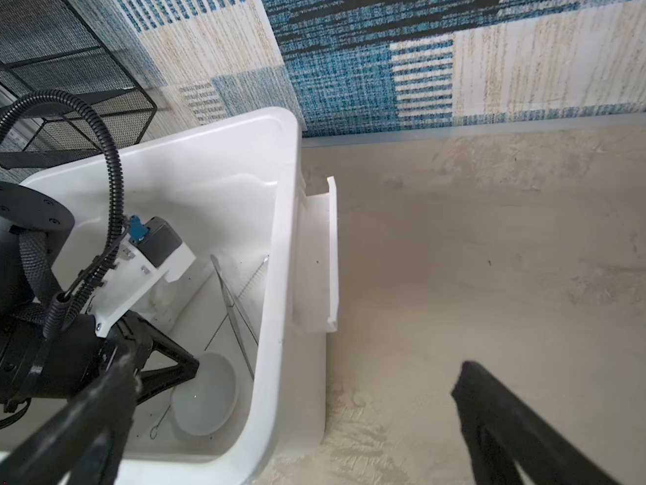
is the white bin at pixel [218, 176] left of the jaws
yes
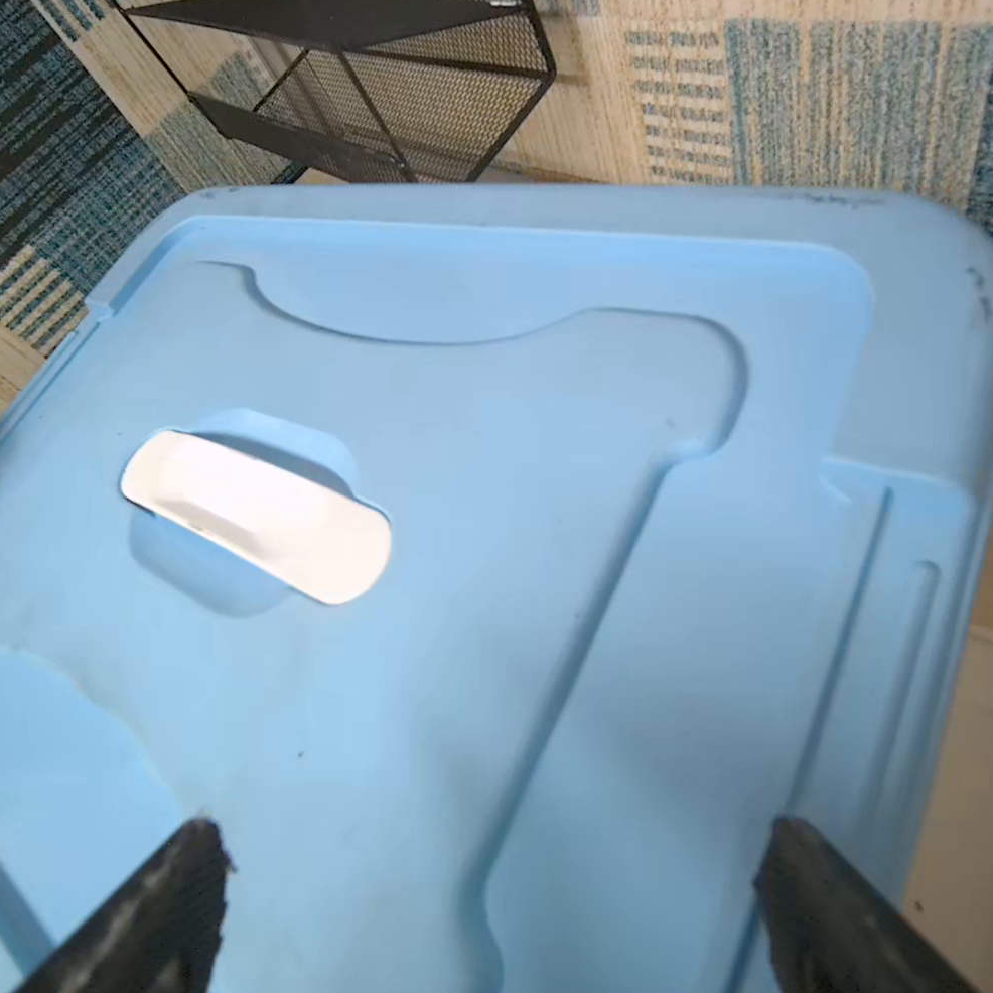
is the lid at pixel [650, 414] left of the jaws
no
